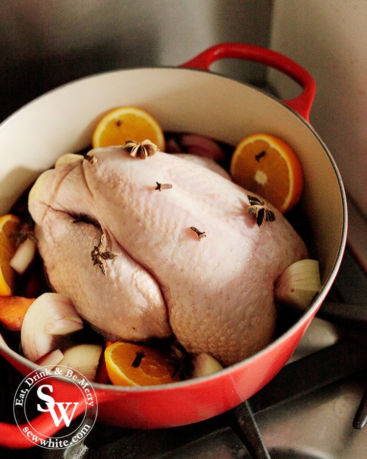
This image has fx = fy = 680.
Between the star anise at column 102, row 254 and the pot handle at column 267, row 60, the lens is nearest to the star anise.
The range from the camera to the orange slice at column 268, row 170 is 61.5 centimetres.
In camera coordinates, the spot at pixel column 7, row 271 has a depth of 58.8 centimetres.
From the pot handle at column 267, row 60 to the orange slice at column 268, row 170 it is 10.1 centimetres.
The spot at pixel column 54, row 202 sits 57.7 centimetres from the camera.
